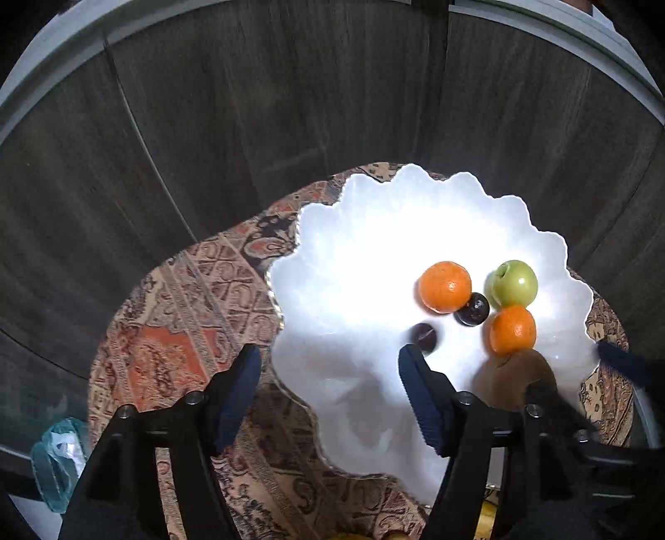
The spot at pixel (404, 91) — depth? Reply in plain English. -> It's roughly 33.1 cm from the lens.
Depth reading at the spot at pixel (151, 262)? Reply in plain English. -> Around 29.7 cm.
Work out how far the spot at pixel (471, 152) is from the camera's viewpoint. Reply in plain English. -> Maybe 34.6 cm.
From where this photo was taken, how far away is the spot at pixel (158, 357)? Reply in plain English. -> It's roughly 20.3 cm from the lens.
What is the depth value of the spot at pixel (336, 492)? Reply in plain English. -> Around 14.4 cm.
